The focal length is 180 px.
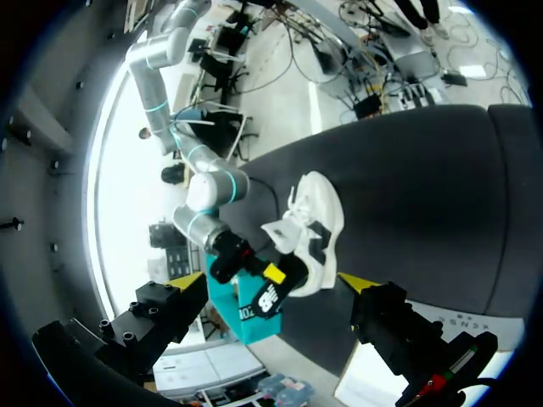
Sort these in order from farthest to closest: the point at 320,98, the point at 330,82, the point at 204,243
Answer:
the point at 320,98, the point at 330,82, the point at 204,243

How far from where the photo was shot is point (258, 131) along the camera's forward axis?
219.4 cm

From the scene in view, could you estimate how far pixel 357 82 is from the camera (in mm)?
820

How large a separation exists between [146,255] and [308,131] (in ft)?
10.360

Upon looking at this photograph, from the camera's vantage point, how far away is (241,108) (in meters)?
2.662

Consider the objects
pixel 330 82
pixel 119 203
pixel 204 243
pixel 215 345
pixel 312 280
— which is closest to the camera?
pixel 312 280

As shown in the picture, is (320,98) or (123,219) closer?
(320,98)

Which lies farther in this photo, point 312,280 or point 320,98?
point 320,98

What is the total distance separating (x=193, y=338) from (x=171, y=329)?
374.3cm

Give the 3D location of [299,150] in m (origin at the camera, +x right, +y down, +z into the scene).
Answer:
(0.075, -0.168, 0.496)

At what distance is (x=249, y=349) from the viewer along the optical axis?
2.531 metres

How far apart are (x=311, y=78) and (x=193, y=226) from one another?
1.735 meters

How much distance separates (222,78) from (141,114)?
1.690m

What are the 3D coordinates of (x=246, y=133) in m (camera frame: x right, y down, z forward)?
(-0.388, -1.101, 2.448)

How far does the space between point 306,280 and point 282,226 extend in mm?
138

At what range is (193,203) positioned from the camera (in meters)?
0.453

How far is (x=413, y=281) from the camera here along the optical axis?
236 millimetres

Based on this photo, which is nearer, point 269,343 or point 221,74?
point 269,343

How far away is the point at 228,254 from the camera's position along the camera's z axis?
369 mm

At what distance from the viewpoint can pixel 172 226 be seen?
8.092ft

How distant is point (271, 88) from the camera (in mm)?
1936

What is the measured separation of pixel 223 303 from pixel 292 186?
663 millimetres

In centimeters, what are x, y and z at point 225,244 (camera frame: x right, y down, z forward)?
(-10.9, 8.2, 39.4)
